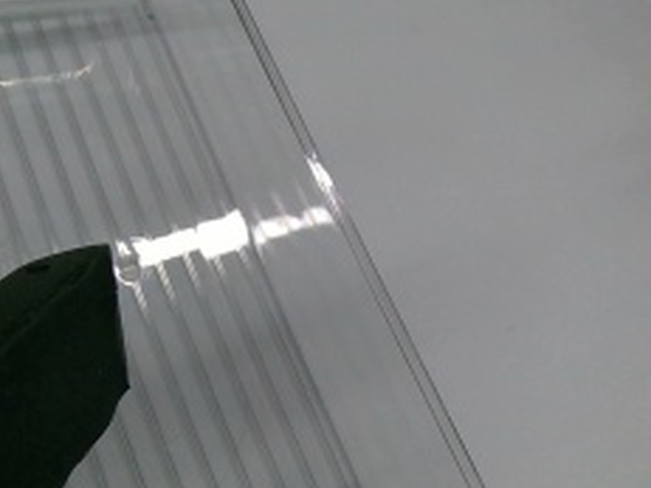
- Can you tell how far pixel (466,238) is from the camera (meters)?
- The depth is 0.269 meters.
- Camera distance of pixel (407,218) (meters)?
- 0.263 meters from the camera.
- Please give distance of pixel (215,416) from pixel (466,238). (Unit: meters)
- They're about 0.132 meters apart.
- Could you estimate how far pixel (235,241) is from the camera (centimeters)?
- Depth: 23.6 centimeters.
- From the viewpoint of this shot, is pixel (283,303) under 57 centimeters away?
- yes
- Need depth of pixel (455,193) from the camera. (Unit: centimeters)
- The camera is 27.7 centimeters from pixel (455,193).
